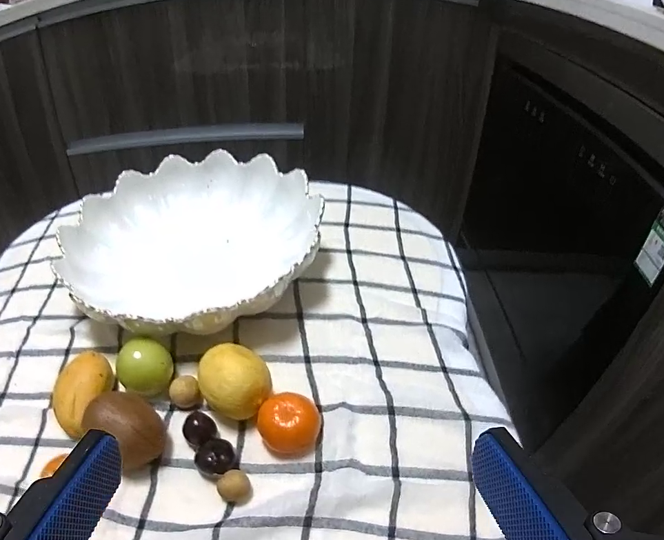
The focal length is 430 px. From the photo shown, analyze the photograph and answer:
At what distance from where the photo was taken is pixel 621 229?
46.2 cm

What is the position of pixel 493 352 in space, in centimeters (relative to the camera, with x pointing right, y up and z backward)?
(36.0, -17.5, -88.4)

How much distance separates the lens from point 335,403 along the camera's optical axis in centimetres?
33.3

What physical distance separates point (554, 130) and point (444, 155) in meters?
0.385

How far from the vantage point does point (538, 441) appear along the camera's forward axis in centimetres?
66.3

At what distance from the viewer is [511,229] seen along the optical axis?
803 millimetres

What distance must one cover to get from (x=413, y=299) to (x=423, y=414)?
137mm

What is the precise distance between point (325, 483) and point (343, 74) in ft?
2.642

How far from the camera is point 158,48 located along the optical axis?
76.6 cm

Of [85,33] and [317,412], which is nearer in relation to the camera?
[317,412]

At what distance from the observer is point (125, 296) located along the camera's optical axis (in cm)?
40.9

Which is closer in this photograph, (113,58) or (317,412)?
(317,412)

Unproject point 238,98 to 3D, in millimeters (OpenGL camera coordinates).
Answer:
(-197, 379, -867)

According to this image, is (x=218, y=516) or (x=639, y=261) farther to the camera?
(x=639, y=261)

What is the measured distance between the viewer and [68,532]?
6.6cm

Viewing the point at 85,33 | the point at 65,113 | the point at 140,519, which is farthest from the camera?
the point at 65,113

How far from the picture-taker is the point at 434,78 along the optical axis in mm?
854

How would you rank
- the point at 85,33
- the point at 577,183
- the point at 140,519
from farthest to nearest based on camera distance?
the point at 85,33
the point at 577,183
the point at 140,519

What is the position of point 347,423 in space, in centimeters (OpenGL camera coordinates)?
(1.3, -11.9, -31.8)

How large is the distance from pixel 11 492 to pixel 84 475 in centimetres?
27.9

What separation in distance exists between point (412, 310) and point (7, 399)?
410mm

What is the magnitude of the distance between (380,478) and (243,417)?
0.371 feet

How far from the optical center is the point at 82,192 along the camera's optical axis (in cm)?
96.2
